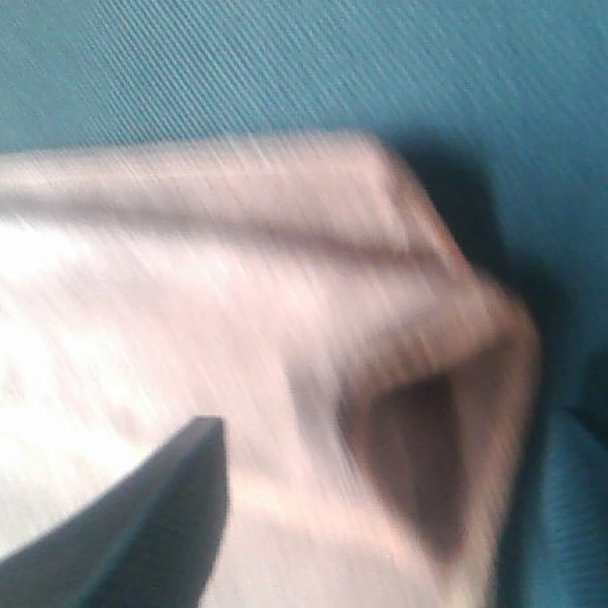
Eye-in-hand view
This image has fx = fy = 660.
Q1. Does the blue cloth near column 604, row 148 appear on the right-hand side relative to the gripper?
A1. Yes.

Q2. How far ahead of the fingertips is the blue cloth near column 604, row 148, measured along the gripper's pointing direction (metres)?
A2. The blue cloth near column 604, row 148 is 0.015 metres ahead.

